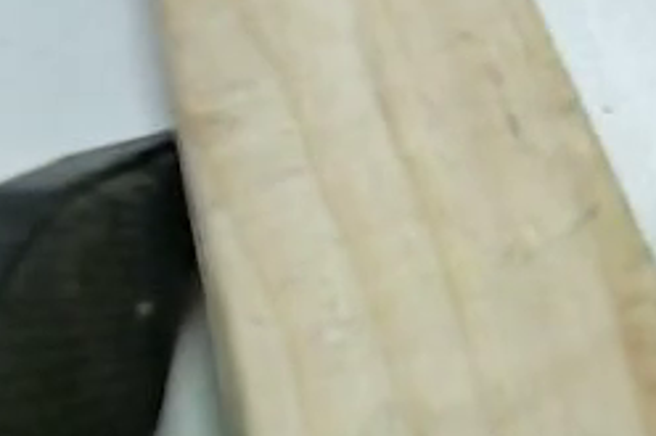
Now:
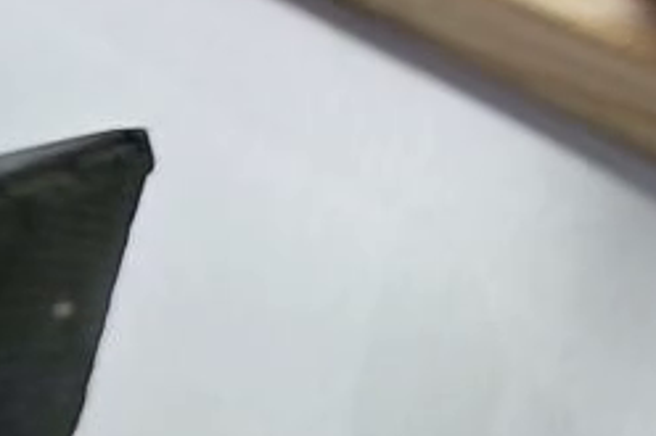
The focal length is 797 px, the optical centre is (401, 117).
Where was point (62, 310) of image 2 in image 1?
on the gripper
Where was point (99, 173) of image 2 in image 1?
on the gripper
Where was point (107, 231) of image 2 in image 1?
on the gripper
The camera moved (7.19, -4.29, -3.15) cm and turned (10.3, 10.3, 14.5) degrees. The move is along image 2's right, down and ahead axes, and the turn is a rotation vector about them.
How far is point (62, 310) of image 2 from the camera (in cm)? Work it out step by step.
In image 1: it moves with the camera, so can't triangulate
Estimated depth ≈ 7.8 cm
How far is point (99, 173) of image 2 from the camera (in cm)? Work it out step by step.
In image 1: it moves with the camera, so can't triangulate
Estimated depth ≈ 8.6 cm
